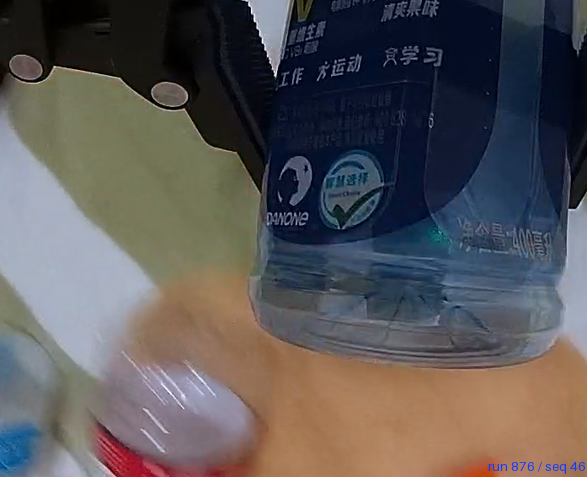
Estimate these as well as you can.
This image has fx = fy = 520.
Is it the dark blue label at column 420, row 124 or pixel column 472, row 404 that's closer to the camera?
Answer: the dark blue label at column 420, row 124
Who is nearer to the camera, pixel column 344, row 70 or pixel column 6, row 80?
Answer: pixel column 344, row 70
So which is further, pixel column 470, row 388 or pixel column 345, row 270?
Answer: pixel column 470, row 388
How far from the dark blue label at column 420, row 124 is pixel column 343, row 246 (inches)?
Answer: 0.8 inches
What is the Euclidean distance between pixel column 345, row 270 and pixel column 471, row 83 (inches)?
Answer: 1.3 inches
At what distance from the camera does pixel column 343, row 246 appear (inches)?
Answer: 3.1 inches
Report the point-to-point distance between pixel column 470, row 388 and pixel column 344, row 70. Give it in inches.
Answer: 6.0 inches
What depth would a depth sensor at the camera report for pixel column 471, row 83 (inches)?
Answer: 2.9 inches
